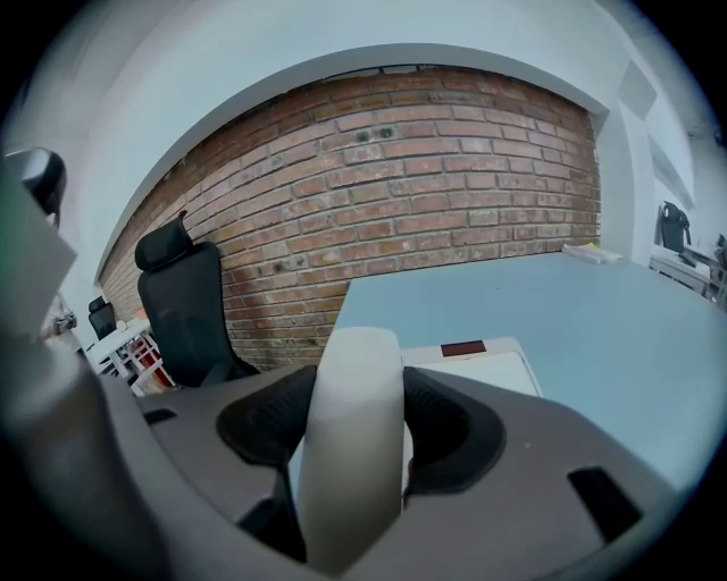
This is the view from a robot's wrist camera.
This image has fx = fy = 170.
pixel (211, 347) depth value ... 18.6 in
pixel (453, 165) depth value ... 16.7 in
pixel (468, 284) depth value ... 16.2 in
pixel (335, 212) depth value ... 20.3 in
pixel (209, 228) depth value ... 22.2 in
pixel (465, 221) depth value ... 19.1 in
